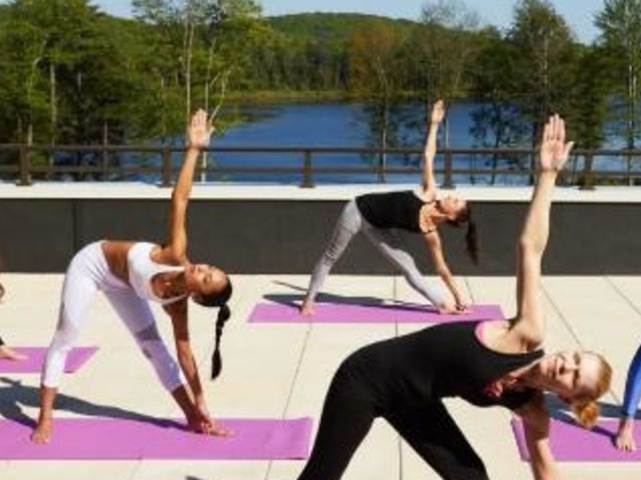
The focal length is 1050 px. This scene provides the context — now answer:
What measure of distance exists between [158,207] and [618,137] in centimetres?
5452

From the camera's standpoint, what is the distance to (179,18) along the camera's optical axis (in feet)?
175

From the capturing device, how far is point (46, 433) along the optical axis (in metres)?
6.74

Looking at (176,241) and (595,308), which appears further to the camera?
(595,308)

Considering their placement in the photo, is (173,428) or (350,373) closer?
(350,373)

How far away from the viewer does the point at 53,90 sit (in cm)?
5688

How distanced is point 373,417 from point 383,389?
0.12 m

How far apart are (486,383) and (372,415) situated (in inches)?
21.2

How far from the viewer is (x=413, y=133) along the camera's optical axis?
7086 cm

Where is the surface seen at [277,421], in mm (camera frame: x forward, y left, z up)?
(7138, 286, -1216)

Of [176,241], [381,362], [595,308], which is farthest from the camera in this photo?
[595,308]

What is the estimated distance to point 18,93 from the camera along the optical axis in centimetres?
5603

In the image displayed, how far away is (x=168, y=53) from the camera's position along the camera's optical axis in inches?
2106

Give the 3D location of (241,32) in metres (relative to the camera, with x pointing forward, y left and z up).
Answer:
(52.42, 3.90, 10.29)

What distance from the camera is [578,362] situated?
3.76 m

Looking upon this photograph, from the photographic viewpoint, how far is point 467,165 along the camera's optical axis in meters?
67.9

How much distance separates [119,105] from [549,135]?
55.2m

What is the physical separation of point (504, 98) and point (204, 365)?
5650 cm

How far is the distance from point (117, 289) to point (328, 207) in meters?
6.57

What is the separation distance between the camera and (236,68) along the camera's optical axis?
53196 mm

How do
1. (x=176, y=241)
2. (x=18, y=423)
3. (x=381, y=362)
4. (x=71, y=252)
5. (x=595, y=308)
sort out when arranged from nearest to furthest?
(x=381, y=362) < (x=176, y=241) < (x=18, y=423) < (x=595, y=308) < (x=71, y=252)

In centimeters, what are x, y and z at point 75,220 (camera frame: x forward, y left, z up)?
(1296, 294, 24)

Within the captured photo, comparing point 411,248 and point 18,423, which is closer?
point 18,423
